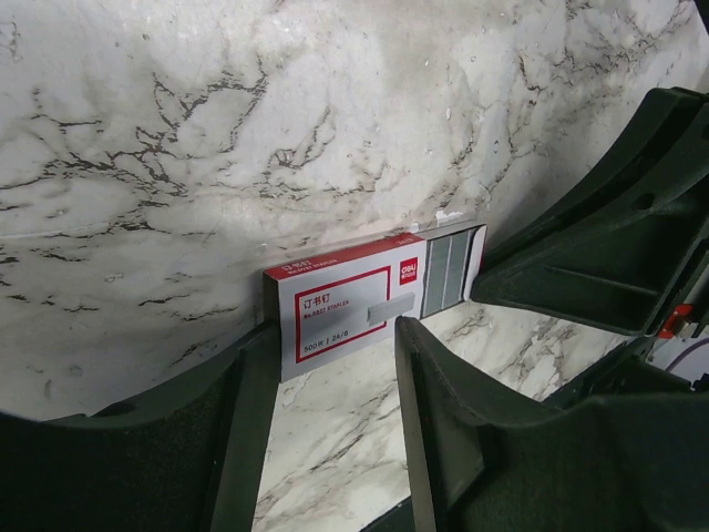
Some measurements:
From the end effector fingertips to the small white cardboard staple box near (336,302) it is 0.9 centimeters.
